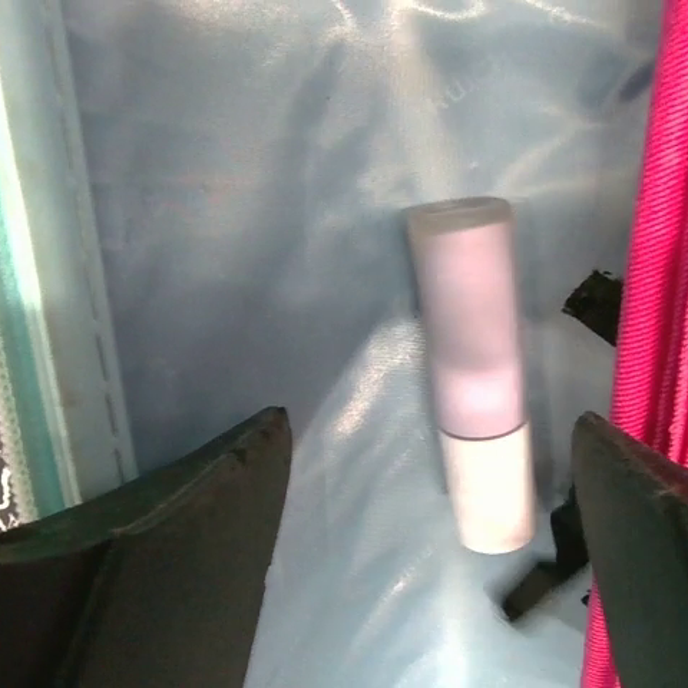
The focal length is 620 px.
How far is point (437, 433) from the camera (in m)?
0.215
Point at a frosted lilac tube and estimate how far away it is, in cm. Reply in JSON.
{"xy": [459, 230], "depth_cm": 17.6}
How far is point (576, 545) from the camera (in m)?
0.205
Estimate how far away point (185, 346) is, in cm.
21.0
